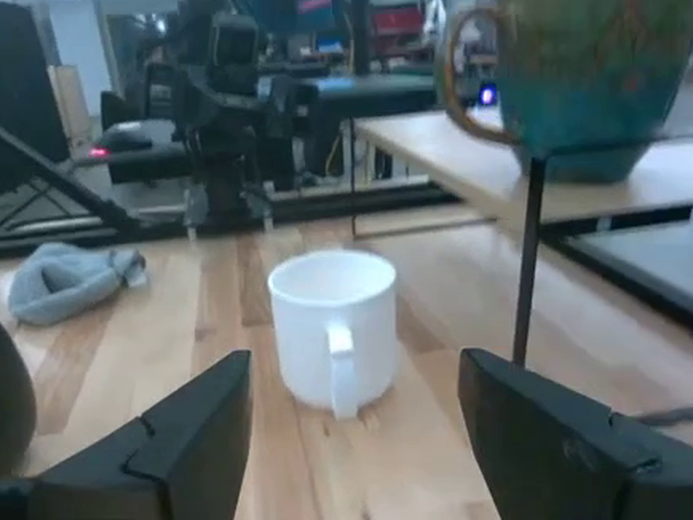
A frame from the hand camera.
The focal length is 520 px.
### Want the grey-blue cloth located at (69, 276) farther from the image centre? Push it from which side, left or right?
right

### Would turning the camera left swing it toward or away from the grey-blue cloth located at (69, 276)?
toward

